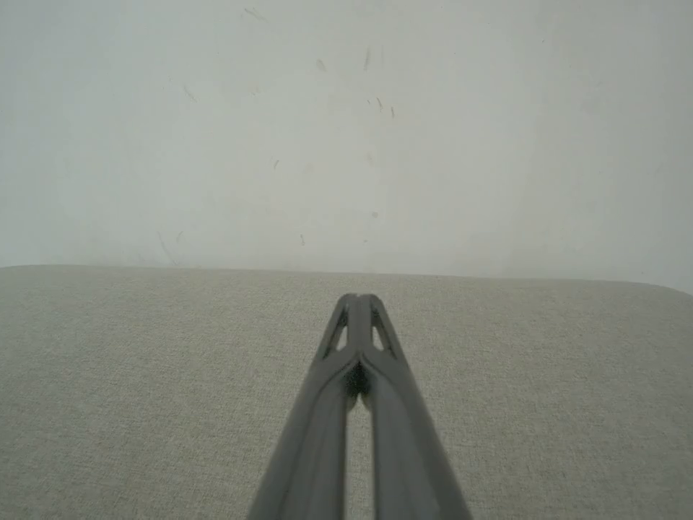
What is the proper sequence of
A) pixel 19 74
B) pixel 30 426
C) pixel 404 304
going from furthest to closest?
pixel 19 74
pixel 404 304
pixel 30 426

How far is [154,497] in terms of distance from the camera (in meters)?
0.201

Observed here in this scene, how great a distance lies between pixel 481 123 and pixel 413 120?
0.090 metres

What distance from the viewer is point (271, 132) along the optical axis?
1.767 feet

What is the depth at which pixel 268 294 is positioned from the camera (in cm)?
41.8

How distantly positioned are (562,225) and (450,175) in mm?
186

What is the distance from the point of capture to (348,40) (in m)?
0.469

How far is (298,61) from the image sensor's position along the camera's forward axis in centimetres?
49.0

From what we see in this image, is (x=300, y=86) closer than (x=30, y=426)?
No

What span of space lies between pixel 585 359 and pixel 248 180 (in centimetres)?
50.8

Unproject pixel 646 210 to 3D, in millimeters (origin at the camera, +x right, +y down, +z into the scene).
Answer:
(431, -72, 485)

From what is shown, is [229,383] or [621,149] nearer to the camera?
[229,383]

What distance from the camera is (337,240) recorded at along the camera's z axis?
59.7 centimetres

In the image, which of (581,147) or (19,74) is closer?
(581,147)

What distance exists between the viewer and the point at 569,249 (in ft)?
1.737

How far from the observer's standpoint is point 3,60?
56.1 cm

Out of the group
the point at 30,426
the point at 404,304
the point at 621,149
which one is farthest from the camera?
the point at 621,149

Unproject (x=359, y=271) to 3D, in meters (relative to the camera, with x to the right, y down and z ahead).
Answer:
(0.023, 0.019, 0.613)

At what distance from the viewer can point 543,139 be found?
0.474m

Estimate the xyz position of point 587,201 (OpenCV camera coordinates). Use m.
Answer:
(0.347, -0.086, 0.496)

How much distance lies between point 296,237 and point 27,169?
0.494 m

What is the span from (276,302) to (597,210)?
469mm

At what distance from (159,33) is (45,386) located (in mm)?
467
